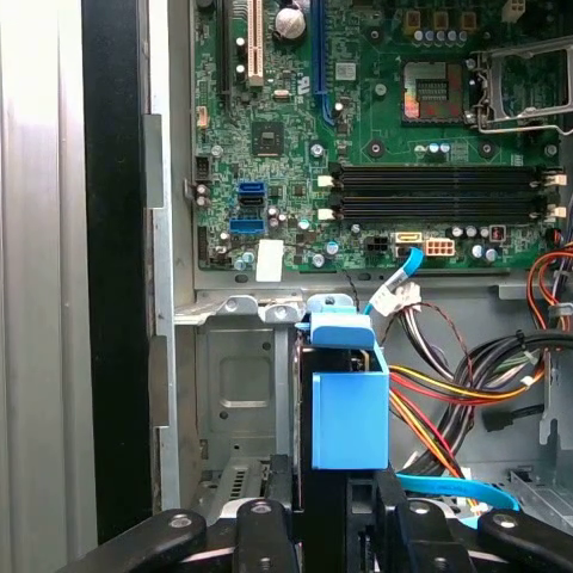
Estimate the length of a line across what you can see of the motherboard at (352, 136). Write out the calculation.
Actual size ≈ 24.4 cm
Opposite edges: (195, 136), (559, 136)
Size in pixels = 559 - 195 = 364 px
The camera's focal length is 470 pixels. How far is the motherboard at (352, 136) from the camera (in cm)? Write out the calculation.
Distance = focal length × actual size / size in pixels = 470 × 24.4 / 364 = 31.5 cm
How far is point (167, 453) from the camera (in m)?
0.166
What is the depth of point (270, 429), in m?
0.333
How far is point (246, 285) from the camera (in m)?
0.319
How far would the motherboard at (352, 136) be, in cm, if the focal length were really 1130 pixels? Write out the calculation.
Distance = focal length × actual size / size in pixels = 1130 × 24.4 / 364 = 75.7 cm
